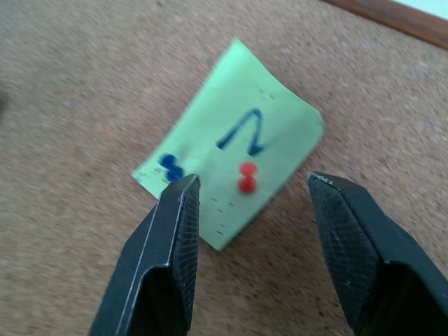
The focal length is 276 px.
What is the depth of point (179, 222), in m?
0.072
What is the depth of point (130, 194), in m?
0.111
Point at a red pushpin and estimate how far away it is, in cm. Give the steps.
Position in the image: (246, 177)
Edges: (246, 193), (248, 162)
Size in pixels = √((248 - 246)² + (193 - 162)²) = 31 px
Real size ≈ 1.3 cm
Depth = focal length · real size / size in pixels = 276 · 1.3 / 31 = 11.6 cm
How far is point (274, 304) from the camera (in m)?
0.089
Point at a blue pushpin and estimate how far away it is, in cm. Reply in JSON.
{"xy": [170, 165], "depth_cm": 11.4}
